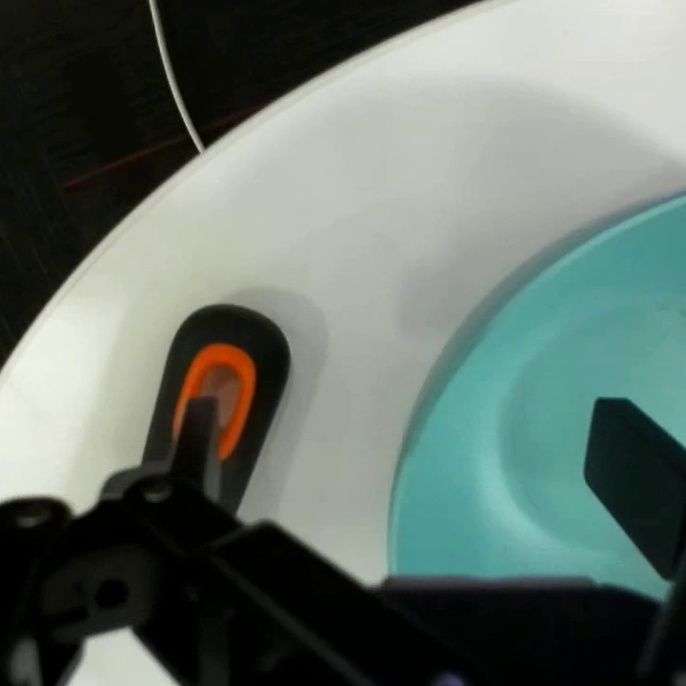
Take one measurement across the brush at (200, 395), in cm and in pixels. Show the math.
Actual size ≈ 3.6 cm
Edge pixels: (161, 381), (272, 422)
Size in the image = √((272 - 161)² + (422 - 381)²) = 118 px
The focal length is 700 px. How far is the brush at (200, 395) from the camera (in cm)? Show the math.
Depth = focal length × actual size / size in the image = 700 × 3.6 / 118 = 21.4 cm
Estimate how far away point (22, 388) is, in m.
0.236
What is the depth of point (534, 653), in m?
0.084
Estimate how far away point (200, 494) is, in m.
0.116
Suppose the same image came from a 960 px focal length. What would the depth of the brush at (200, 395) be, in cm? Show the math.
Depth = focal length × actual size / size in the image = 960 × 3.6 / 118 = 29.3 cm
